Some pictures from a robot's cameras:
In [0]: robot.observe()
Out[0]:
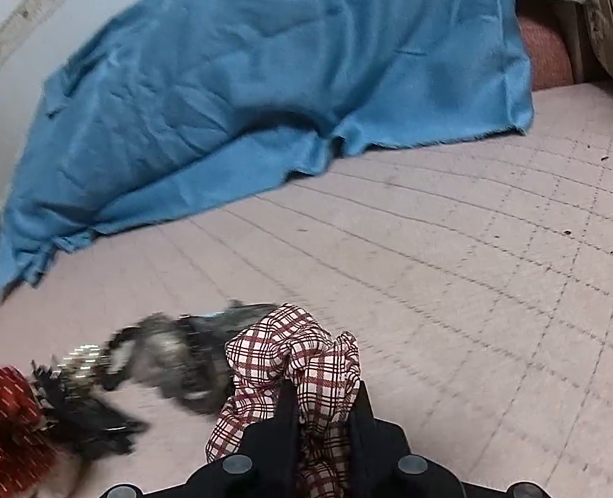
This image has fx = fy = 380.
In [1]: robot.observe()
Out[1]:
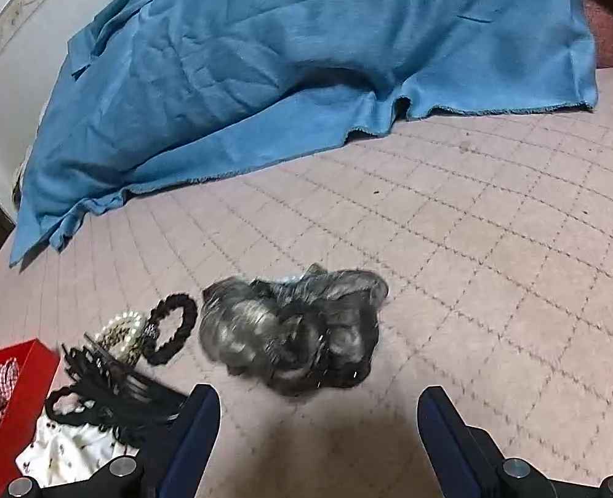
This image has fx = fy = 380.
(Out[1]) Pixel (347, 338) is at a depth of 181 millimetres.
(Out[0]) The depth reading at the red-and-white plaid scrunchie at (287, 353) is 112 millimetres.
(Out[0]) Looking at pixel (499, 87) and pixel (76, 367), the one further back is pixel (499, 87).
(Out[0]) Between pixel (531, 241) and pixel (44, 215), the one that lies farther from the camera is pixel (44, 215).
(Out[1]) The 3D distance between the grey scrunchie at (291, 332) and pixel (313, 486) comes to 76 millimetres.
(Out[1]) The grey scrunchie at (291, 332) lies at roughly 165 millimetres from the camera.
